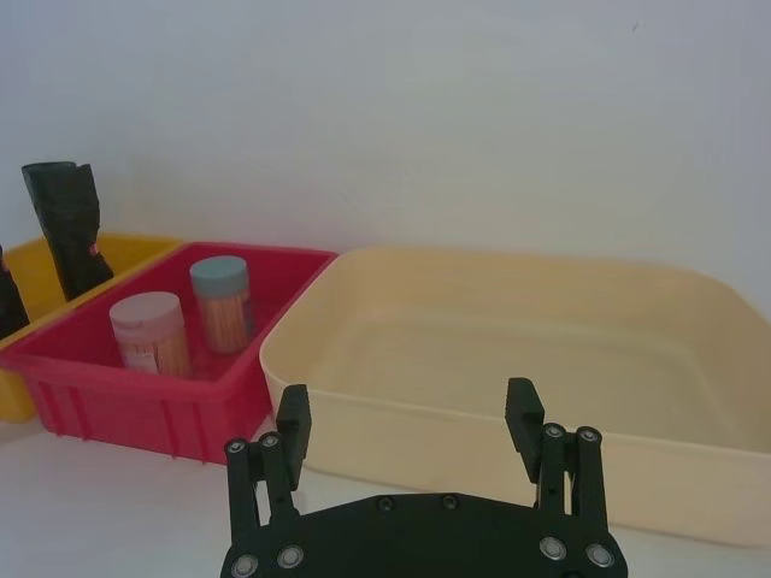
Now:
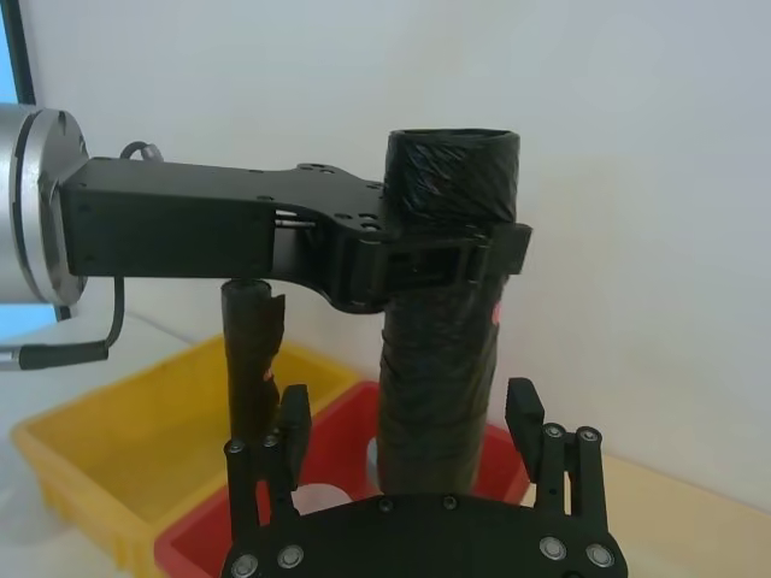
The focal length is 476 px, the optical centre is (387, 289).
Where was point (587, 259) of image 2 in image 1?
[359, 87]
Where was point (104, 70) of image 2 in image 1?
out of view
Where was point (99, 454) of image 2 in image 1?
out of view
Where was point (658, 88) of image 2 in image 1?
out of view
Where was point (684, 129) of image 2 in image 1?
out of view
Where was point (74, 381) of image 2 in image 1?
out of view
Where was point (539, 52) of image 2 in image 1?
out of view
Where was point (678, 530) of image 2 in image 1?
[468, 287]
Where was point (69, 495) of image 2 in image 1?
out of view
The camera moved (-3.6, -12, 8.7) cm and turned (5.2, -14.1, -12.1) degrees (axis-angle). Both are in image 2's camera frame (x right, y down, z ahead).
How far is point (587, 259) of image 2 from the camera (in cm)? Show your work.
Match in image 1: (359, 87)
Lens distortion: small
With the camera's turn undone = (359, 87) rotated by (-5.2, 14.1, 12.1) degrees = (514, 143)
Shift in y = 143 - 259 = -116 px
Pixels from centre = 143 - 289 = -146 px
Depth = (focal length * move down - pixels from centre * move ahead) / shift = (476 * (-12) - (-146) * 8.7) / (-116) = (-5712 - (-1270.2)) / (-116) = -4441.8 / (-116) = 38.3 cm
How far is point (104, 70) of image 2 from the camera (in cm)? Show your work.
Match in image 1: out of view, so can't triangulate
Depth: about 61.9 cm
